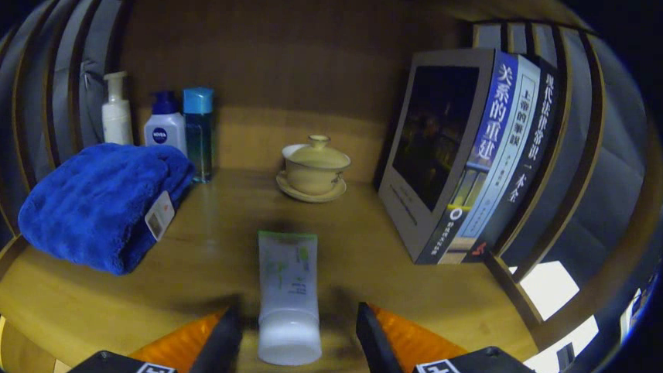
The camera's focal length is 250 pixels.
Check whether the camera can see a saucer.
=> Yes.
What's the distance to point (326, 68) from the camera position? Roughly is fine.
=> 0.38 m from the camera.
How far is point (359, 189) from where the picture was taken? Roughly is fine.
=> Close to 0.43 m.
What's the depth of the wooden countertop at pixel (139, 288) in this frame? Roughly is fine. Write unknown for anything that's not in the picture.
=> Approximately 0.16 m.
